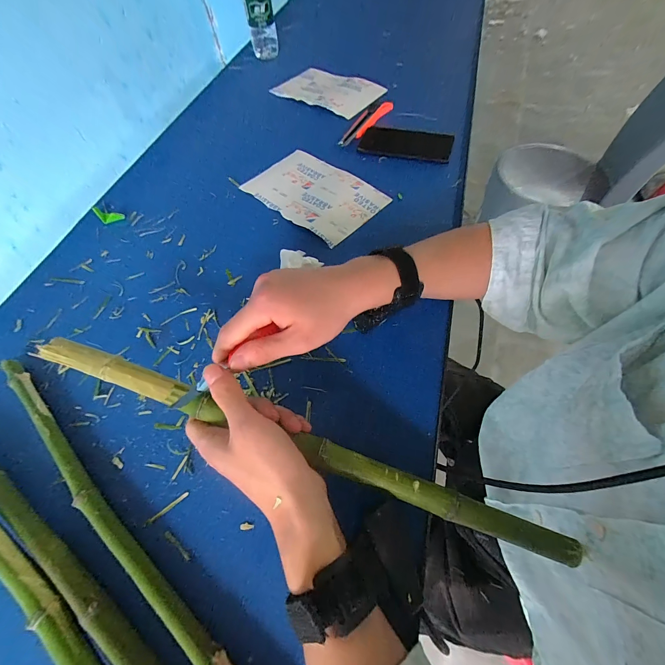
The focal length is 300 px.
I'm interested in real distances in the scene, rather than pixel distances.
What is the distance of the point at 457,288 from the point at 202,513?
0.352 metres

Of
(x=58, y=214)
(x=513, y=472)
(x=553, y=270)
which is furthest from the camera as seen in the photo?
(x=58, y=214)

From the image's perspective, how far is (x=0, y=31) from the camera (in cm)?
102.1

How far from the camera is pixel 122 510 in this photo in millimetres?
293

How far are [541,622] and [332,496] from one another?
295mm

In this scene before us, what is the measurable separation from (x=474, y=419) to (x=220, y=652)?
0.475 metres

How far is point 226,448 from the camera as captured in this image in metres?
0.230

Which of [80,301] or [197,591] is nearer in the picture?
[197,591]

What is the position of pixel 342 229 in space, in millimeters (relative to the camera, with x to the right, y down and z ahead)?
(16, -158, 459)

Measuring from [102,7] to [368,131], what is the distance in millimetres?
1453

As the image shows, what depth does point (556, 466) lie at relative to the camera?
0.309 meters

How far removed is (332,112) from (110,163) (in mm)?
1218

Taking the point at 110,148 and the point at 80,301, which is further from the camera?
the point at 110,148

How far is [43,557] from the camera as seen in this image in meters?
0.265

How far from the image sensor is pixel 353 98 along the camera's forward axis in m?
0.657

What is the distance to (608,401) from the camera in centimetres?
23.5

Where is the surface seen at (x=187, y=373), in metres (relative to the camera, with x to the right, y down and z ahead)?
(-0.173, 0.049, 0.362)

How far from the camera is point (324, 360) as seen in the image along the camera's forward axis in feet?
1.152

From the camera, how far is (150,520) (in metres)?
0.286

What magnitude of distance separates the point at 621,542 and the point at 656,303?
18.7 cm

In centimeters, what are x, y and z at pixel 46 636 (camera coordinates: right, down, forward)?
(-22.1, 23.4, 23.4)

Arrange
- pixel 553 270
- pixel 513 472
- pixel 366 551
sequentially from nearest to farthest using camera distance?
1. pixel 366 551
2. pixel 553 270
3. pixel 513 472

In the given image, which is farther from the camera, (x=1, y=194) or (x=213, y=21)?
(x=213, y=21)
